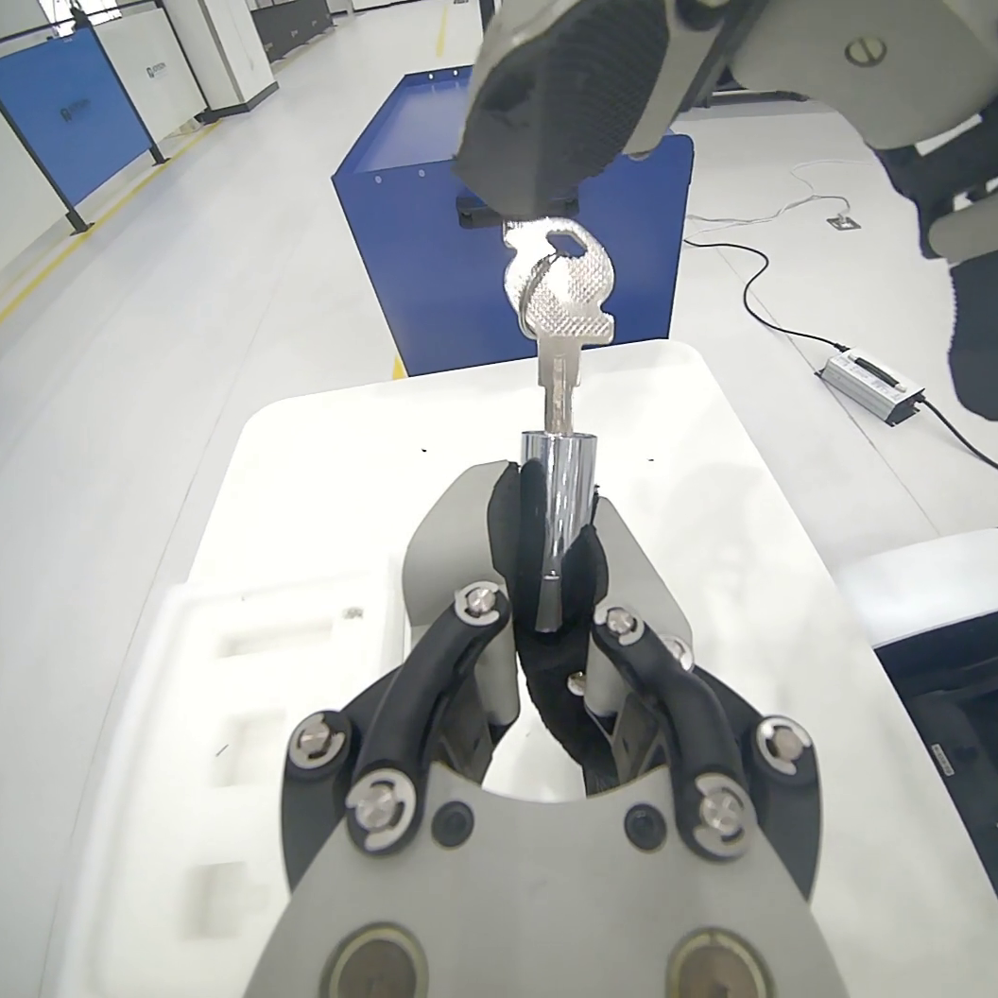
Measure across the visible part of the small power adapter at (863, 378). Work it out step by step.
True span ≈ 28.5 cm
Edges: (831, 357), (915, 412)
Apparent span = sqrt((915 - 831)^2 + (412 - 357)^2) = 100 px
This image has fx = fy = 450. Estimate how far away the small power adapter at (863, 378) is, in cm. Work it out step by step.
Depth = focal length * true span / apparent span = 450 * 28.5 / 100 = 128.2 cm
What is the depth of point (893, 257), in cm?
183.3
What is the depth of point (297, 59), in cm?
538.3
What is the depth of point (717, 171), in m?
2.492
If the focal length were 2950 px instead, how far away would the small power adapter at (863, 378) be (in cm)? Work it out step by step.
Depth = focal length * true span / apparent span = 2950 * 28.5 / 100 = 840.8 cm
